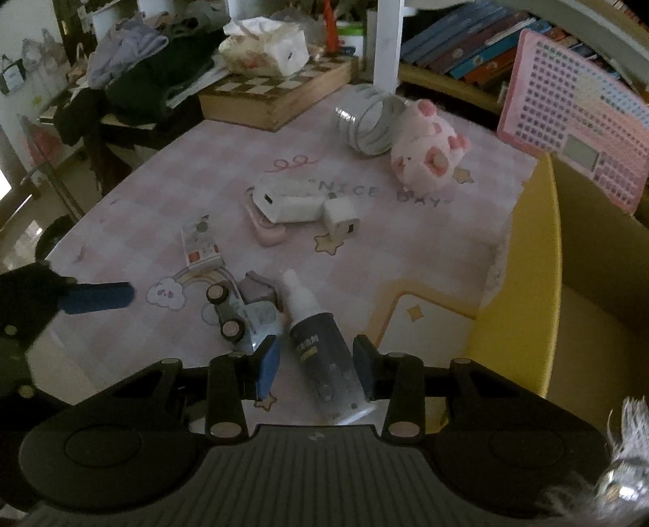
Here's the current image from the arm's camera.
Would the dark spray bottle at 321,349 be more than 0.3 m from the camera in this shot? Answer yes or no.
no
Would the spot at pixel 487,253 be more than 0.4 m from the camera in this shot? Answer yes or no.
no
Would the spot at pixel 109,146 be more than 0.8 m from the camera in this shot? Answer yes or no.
no
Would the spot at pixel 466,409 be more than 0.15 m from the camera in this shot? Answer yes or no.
no
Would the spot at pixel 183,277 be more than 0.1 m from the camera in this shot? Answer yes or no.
yes
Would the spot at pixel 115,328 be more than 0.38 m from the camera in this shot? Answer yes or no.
no
